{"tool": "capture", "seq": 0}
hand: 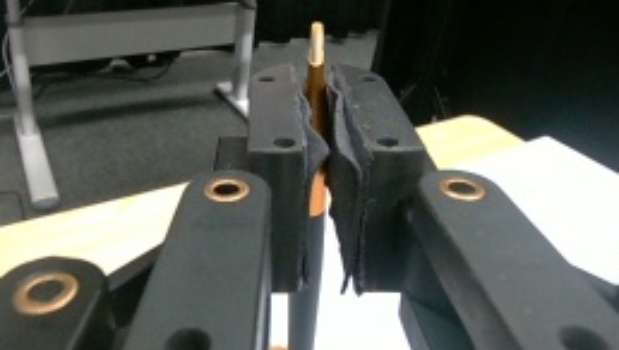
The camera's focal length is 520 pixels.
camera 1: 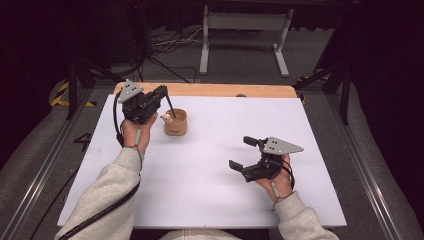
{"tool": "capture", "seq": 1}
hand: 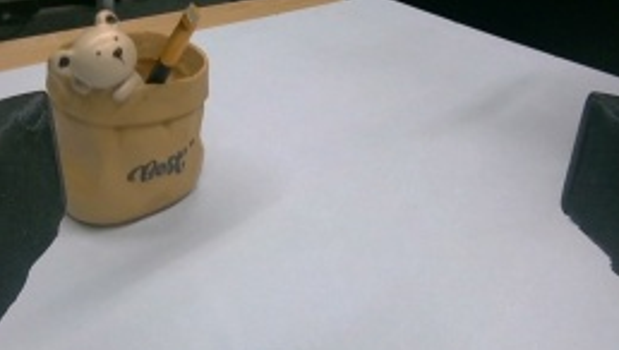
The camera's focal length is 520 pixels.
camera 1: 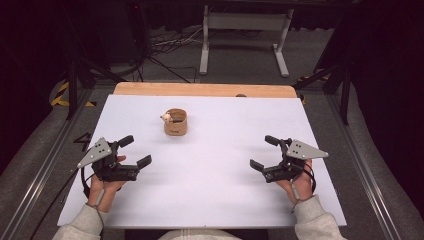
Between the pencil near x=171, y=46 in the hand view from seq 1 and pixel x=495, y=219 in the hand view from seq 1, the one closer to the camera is the pencil near x=171, y=46 in the hand view from seq 1.
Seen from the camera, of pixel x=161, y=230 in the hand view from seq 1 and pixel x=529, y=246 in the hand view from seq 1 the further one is pixel x=529, y=246 in the hand view from seq 1.
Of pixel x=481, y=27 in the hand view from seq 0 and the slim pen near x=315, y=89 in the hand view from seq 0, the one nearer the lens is the slim pen near x=315, y=89 in the hand view from seq 0.
